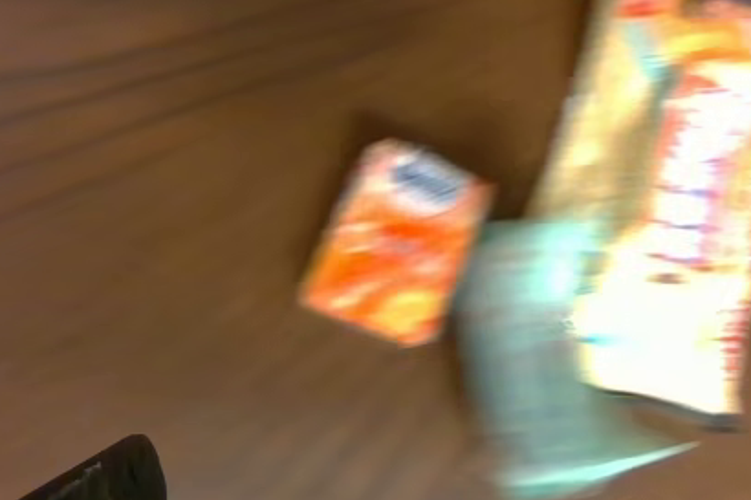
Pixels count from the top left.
1. Distance of the orange packet at x=413, y=206 from the gripper fingertips?
[A] 0.24 m [B] 0.16 m
B
2. What lateral correction lines the TCP up with the green packet at x=568, y=436?
[A] 0.05 m to the left [B] 0.05 m to the right
B
3. Along the line the hand is pointing, how far ahead of the fingertips does the green packet at x=568, y=436 lie?
[A] 0.29 m [B] 0.14 m
B
